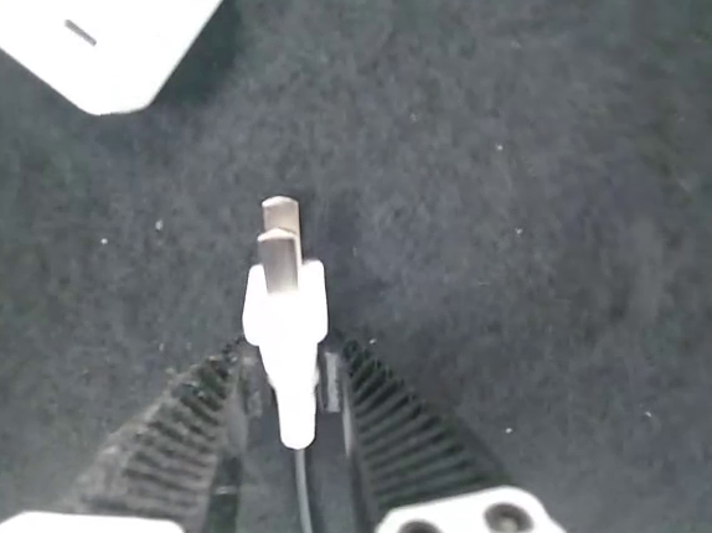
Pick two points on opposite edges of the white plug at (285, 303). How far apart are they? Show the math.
True span ≈ 5.1 cm
Opposite edges: (285, 197), (285, 444)
Span in pixels = 444 − 197 = 247 px
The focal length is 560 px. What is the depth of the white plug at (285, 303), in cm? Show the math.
Distance from the camera = focal length × true span / span in pixels = 560 × 5.1 / 247 = 11.6 cm
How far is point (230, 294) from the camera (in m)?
0.11
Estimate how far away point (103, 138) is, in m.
0.10
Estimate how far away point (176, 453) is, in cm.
8.7
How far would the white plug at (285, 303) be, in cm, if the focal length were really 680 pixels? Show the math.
Distance from the camera = focal length × true span / span in pixels = 680 × 5.1 / 247 = 14.0 cm
